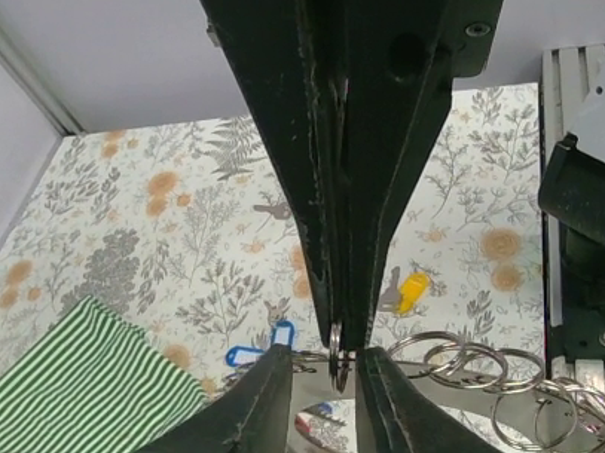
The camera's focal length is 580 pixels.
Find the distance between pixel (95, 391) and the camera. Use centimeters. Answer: ~59.5 centimeters
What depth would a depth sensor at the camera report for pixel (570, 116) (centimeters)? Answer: ~63.7 centimeters
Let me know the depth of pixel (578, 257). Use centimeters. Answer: ~48.3 centimeters
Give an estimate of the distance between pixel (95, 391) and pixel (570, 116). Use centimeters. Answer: ~59.1 centimeters
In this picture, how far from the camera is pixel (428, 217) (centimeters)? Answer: ~61.5 centimeters
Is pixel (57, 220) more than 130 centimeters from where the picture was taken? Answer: no
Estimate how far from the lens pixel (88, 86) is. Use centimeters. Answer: ~92.0 centimeters
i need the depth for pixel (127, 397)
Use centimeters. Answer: ~57.8 centimeters
